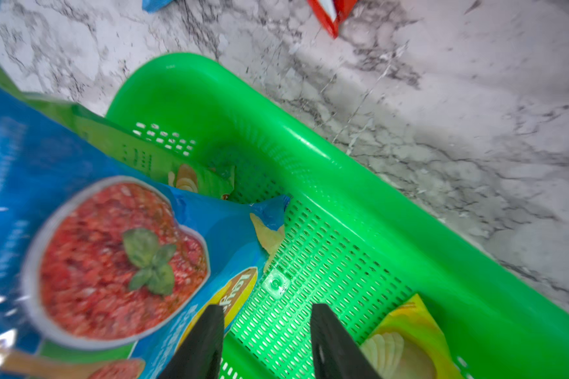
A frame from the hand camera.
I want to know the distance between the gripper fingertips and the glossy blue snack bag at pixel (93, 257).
about 6.8 cm
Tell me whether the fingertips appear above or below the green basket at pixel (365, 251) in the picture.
below
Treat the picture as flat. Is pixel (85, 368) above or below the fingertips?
below
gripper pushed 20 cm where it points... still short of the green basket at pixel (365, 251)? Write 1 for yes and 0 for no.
0
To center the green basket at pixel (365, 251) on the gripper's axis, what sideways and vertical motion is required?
10.2 cm right; 5.7 cm down
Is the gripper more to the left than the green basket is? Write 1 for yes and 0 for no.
1
